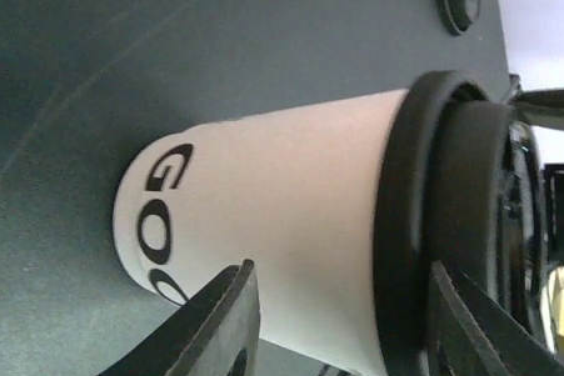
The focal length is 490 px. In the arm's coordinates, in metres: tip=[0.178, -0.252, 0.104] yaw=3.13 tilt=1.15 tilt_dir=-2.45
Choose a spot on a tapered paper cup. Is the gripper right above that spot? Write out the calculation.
Tapered paper cup: pixel (278, 220)
Going straight down, the gripper lands at: (64, 263)
Gap right in the picture ≈ 0.009 m
Gap up in the picture ≈ 0.014 m
Picture right, in the arm's axes = (cos(yaw), sin(yaw)) = (cos(3.13), sin(3.13)) = (-1.000, 0.012)
Picture up, in the arm's axes = (-sin(yaw), cos(yaw)) = (-0.012, -1.000)
Move = gap right × picture right + gap up × picture up = 0.009 × (-1.000, 0.012) + 0.014 × (-0.012, -1.000) = (-0.009, -0.014) m
Target = tip + move = (0.178, -0.252) + (-0.009, -0.014) = (0.169, -0.266) m
Length of the move = √((-0.009)² + (-0.014)²) = 0.017 m
Lined up (within 0.02 m)? 0.017 < 0.02, so yes
